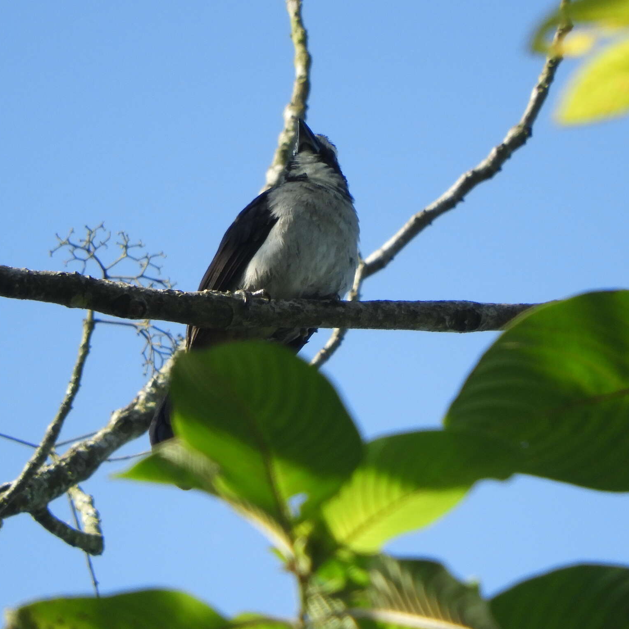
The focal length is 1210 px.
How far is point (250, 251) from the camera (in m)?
0.630
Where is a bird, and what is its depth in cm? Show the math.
Location: (282, 249)
Opposite edges: (156, 443), (335, 148)
Size in the image = sqrt((335 - 156)^2 + (443 - 148)^2) = 345 px
True size: about 18.0 cm
Depth = focal length * true size / size in the image = 1210 * 18.0 / 345 = 63.1 cm
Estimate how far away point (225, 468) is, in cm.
27.5
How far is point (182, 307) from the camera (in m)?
0.451
